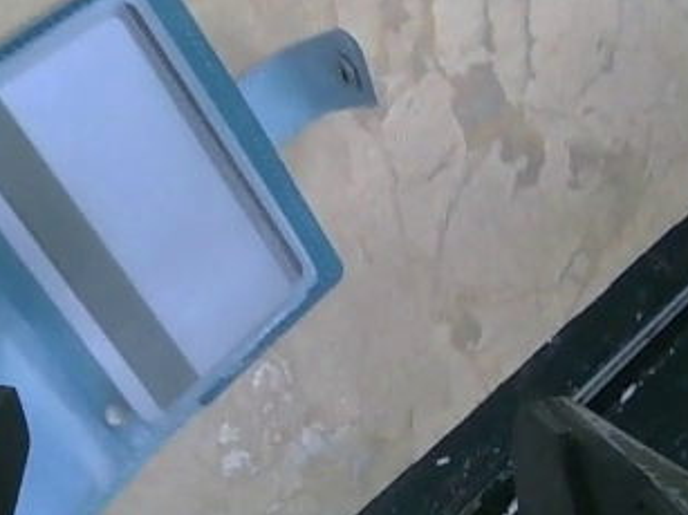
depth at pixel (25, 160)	22 cm
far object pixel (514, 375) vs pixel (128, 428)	pixel (514, 375)
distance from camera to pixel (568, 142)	35 cm
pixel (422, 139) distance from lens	30 cm
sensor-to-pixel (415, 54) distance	30 cm
